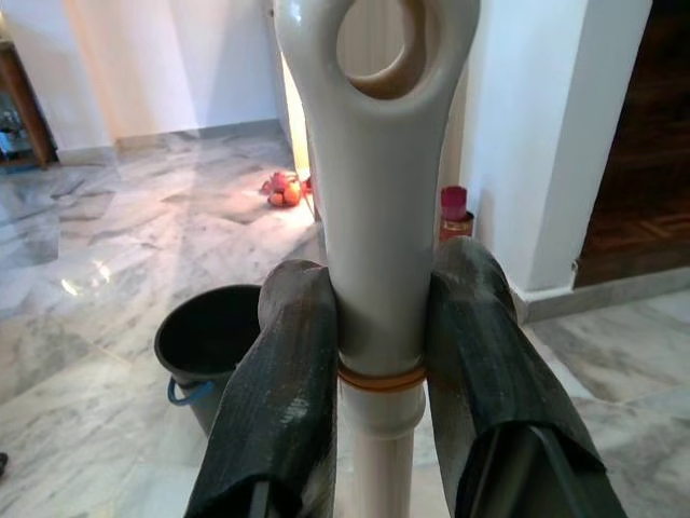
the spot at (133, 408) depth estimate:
108.1 centimetres
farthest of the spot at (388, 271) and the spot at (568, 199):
the spot at (568, 199)
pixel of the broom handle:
(372, 216)
